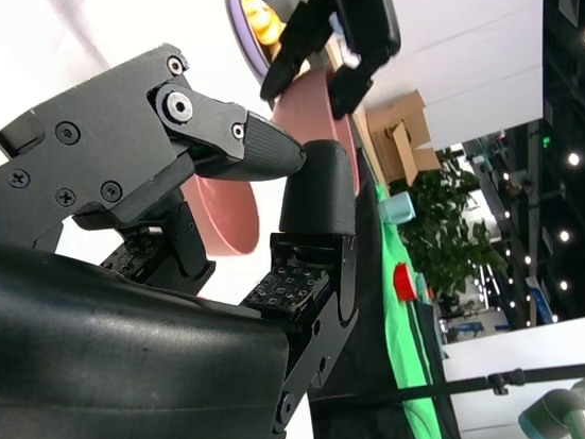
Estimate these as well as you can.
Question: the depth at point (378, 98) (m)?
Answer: Approximately 2.22 meters

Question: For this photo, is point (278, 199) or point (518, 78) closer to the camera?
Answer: Point (278, 199)

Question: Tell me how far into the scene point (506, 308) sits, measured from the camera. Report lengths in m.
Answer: Approximately 4.15 meters

